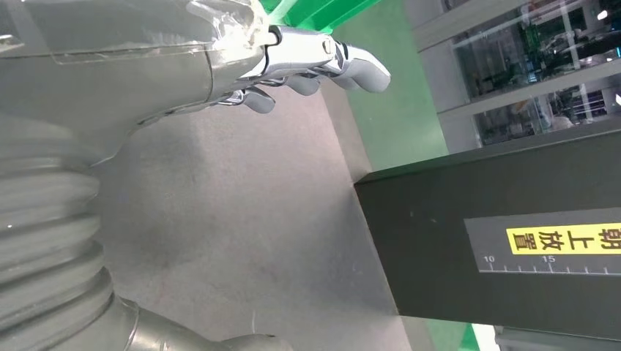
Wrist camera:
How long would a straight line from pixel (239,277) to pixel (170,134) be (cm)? 9.6
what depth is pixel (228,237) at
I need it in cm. 19.8
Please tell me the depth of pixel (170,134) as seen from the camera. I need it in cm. 18.0
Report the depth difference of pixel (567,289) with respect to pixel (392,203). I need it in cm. -6.7
